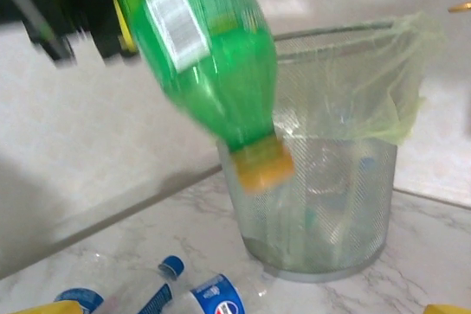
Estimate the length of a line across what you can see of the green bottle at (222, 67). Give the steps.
Real size ≈ 5.4 cm
Edge pixels: (166, 93), (273, 44)
Apparent size = sqrt((273 - 166)^2 + (93 - 44)^2) = 118 px
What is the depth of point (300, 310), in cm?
40.4
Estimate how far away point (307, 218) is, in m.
0.389
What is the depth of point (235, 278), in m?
0.393
